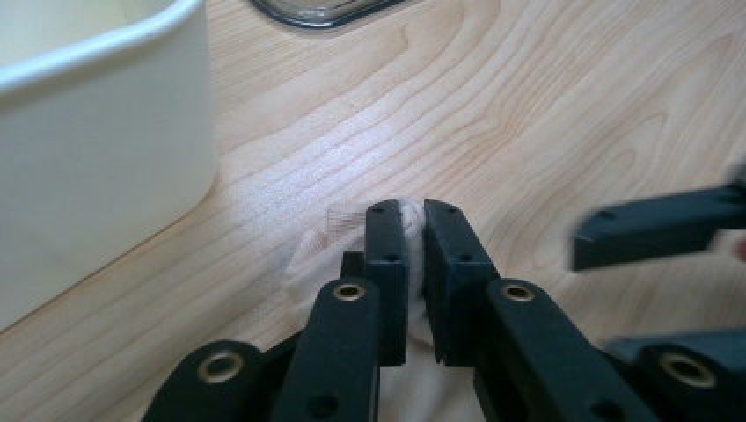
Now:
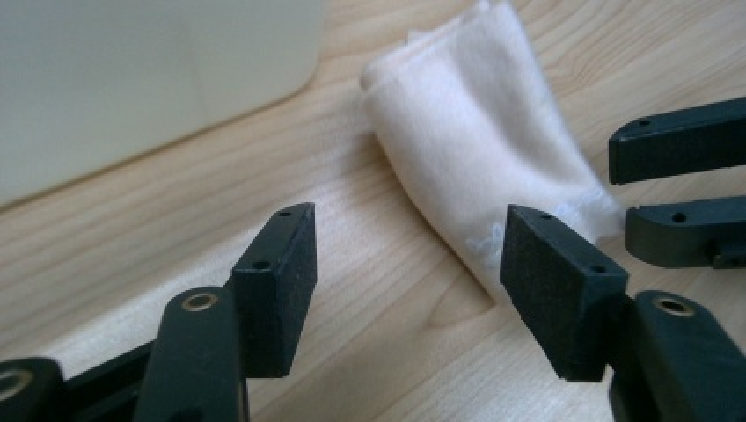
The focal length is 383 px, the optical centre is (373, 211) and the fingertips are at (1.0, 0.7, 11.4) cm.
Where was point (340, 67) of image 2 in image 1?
[248, 158]
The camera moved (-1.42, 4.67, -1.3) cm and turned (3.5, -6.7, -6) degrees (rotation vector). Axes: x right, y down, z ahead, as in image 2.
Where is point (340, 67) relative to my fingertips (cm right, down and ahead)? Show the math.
Same point in image 1: (248, 158)
Lens distortion: small
Corrected for the turn = (248, 158) rotated by (-3.5, 6.7, 6) degrees = (301, 173)
Disparity in y = 173 - 67 = 106 px
Pixels from centre = 173 - 211 = -38 px
Depth = (focal length × move down - pixels from centre × move ahead) / disparity = (383 × 4.67 - (-38) × (-1.3)) / 106 = (1788.61 - 49.4) / 106 = 1739.21 / 106 = 16.4 cm
Right of the camera = (x - centre x) × depth / focal length = (340 - 373) × 16.4 / 383 = -1.4 cm
Down from the camera = (y - centre y) × depth / focal length = (67 - 211) × 16.4 / 383 = -6.2 cm
Offset = (right, down, depth) - fingertips = (-1.4, -6.2, 16.4) - (1.0, 0.7, 11.4) = (-2.4, -6.9, 5.0) cm
Between the fingers? no
